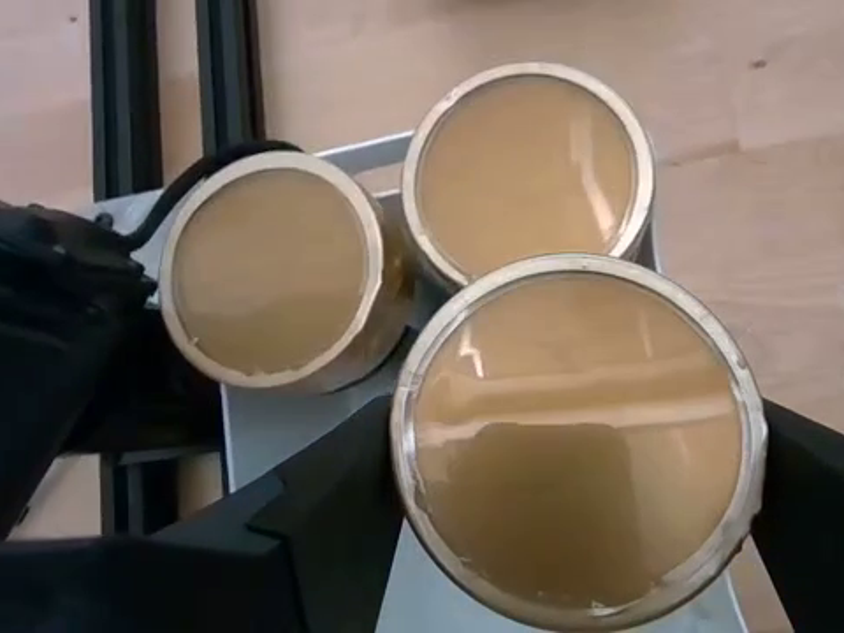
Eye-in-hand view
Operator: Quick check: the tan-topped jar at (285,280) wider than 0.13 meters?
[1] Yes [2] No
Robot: [2] No
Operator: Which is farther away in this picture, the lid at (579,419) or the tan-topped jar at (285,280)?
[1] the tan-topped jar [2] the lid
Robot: [1] the tan-topped jar
